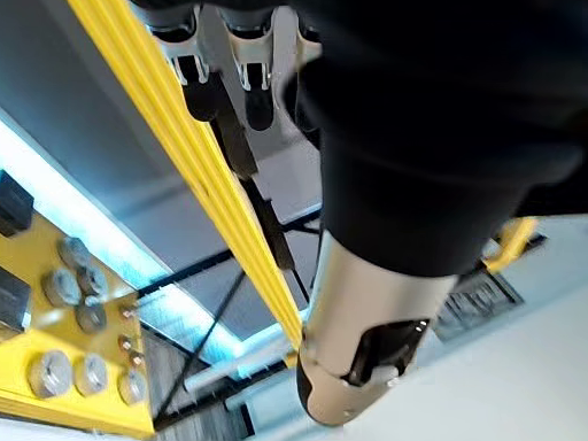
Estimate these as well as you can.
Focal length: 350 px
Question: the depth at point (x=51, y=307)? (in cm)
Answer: 80.1 centimetres

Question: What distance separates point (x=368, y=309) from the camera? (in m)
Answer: 0.104 metres

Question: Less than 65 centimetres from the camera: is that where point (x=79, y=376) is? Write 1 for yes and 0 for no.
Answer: 0

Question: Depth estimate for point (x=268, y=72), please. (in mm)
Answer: 160 millimetres

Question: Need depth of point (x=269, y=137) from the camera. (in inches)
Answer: 47.6 inches

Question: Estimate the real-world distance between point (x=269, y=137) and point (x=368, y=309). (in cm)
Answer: 115.5 centimetres

